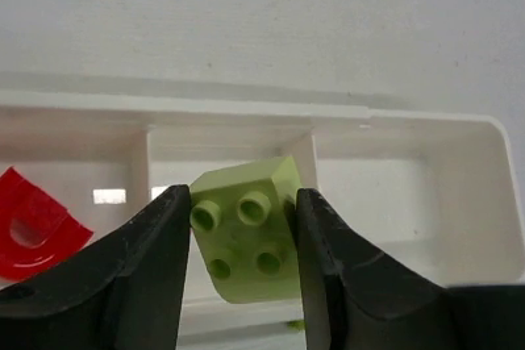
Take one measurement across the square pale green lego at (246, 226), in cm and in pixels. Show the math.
Real size ~ 4.2 cm
Opposite edges: (244, 165), (249, 303)
Size in pixels = sqrt((249 - 244)**2 + (303 - 165)**2) = 138 px
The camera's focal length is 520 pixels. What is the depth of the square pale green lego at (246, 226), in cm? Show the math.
Depth = focal length * real size / size in pixels = 520 * 4.2 / 138 = 15.8 cm
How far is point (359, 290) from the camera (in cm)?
7.5
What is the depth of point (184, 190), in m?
0.14
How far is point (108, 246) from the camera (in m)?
0.10
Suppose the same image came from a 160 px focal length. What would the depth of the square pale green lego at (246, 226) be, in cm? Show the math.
Depth = focal length * real size / size in pixels = 160 * 4.2 / 138 = 4.9 cm
